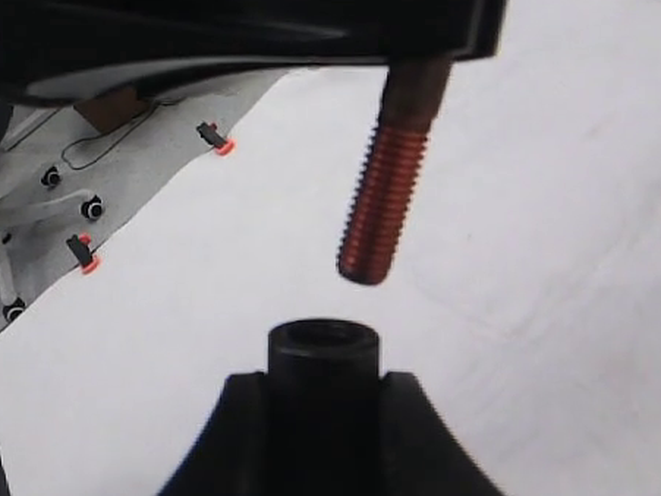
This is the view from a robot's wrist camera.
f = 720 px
Of the black sleeve at pixel (323, 457) and the spot at pixel (572, 386), the lower depth value goes to the black sleeve at pixel (323, 457).
